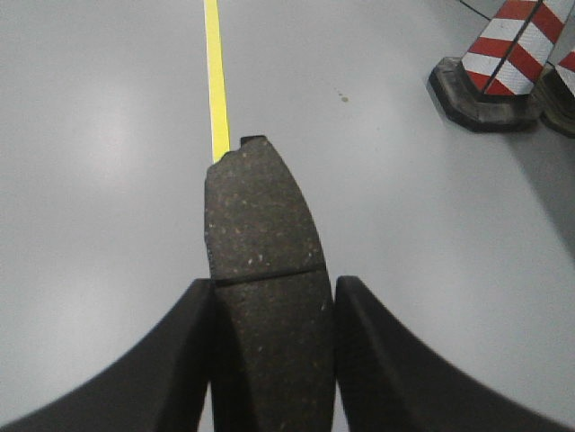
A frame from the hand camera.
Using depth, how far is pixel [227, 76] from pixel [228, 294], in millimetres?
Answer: approx. 1500 millimetres
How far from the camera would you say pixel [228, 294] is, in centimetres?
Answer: approx. 12.0 centimetres
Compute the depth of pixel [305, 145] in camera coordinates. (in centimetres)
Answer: approx. 139.5 centimetres
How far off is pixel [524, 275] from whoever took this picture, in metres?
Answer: approx. 1.202 metres
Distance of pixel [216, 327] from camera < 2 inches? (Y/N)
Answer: N
